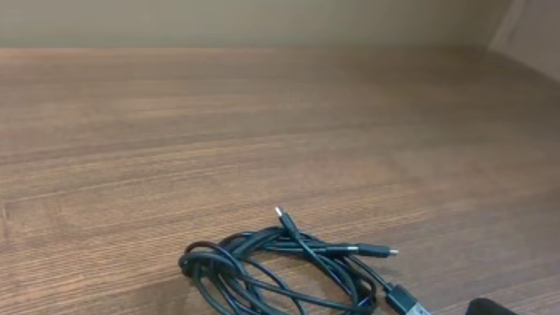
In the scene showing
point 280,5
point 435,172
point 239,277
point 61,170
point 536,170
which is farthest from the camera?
point 280,5

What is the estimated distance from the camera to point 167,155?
1.464 feet

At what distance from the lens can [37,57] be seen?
54.2 centimetres

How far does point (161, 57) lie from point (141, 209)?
0.30 metres

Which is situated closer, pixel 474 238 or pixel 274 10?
pixel 474 238

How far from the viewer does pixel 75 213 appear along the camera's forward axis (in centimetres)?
35.3

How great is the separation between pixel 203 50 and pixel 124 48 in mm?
110

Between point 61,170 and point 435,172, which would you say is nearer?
point 61,170

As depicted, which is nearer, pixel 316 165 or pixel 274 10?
pixel 316 165

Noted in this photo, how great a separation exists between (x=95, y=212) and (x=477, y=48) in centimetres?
87.5

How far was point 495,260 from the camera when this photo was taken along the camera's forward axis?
17.44 inches

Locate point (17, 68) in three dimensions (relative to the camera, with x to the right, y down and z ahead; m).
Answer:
(-0.283, -0.096, 0.510)

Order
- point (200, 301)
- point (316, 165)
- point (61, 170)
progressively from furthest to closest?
point (316, 165)
point (61, 170)
point (200, 301)

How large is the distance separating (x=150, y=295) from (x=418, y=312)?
0.608 feet

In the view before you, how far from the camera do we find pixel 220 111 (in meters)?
0.54

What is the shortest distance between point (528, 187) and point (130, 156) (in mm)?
423

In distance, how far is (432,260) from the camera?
0.42m

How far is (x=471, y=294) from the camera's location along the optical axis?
39.8cm

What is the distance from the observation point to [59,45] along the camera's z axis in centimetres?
59.0

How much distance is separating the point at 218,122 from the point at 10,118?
201 millimetres

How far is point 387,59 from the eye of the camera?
0.83 m

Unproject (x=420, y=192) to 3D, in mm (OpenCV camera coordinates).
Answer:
(133, 33, 503)

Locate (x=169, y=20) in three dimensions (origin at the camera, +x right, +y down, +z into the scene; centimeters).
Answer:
(-14.8, -18.3, 65.2)
